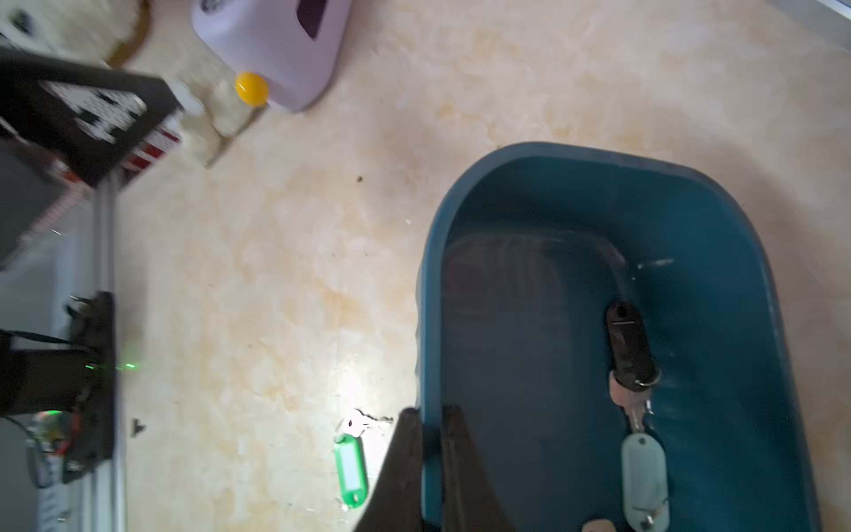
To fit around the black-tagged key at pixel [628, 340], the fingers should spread 2.4 centimeters.
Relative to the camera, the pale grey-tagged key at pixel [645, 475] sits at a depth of 17.4 centimeters.
